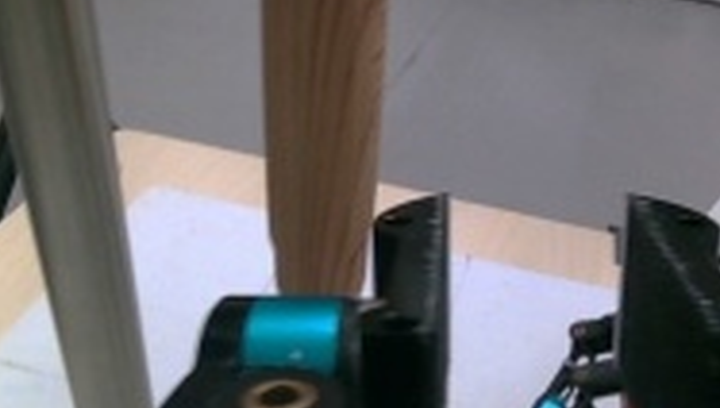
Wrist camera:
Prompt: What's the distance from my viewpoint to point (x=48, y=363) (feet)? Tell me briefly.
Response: 1.7 ft from the camera.

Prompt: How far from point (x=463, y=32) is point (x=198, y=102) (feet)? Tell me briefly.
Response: Close to 2.8 ft.

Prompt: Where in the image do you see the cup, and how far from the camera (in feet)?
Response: This photo doesn't show any cup.

